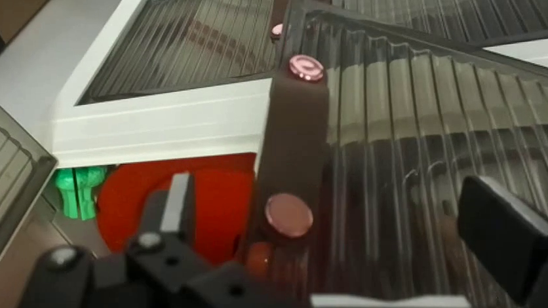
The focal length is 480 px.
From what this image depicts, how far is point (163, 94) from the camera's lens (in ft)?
1.286

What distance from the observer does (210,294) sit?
0.090m

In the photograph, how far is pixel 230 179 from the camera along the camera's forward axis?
39.6cm

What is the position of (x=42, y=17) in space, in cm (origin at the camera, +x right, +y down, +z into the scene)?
(-71.8, -42.4, 142.6)

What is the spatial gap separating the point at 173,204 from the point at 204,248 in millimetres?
342

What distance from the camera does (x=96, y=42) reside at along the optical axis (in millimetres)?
504

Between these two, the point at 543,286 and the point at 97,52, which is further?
the point at 97,52

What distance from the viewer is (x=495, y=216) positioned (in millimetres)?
146

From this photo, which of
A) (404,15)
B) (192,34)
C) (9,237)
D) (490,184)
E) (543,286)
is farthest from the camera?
(192,34)

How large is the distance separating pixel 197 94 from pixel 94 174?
0.118 m

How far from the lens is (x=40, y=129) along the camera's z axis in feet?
1.325

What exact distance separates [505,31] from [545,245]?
24.7 cm

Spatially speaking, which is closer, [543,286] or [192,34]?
[543,286]

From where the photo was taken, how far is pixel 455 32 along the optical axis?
1.146 feet

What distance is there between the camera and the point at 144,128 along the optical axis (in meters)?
0.369

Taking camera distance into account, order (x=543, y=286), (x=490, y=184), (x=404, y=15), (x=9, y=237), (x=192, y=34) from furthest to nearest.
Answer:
(x=192, y=34)
(x=404, y=15)
(x=9, y=237)
(x=490, y=184)
(x=543, y=286)

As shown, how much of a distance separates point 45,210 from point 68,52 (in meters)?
0.918

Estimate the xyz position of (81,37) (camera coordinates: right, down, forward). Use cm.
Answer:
(-51.6, -31.4, 124.5)

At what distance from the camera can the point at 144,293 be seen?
111 mm

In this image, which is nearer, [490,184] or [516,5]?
[490,184]

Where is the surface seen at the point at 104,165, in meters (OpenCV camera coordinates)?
(-0.148, 0.010, 0.408)

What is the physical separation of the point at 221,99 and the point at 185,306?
0.911 feet

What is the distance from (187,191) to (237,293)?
0.179ft
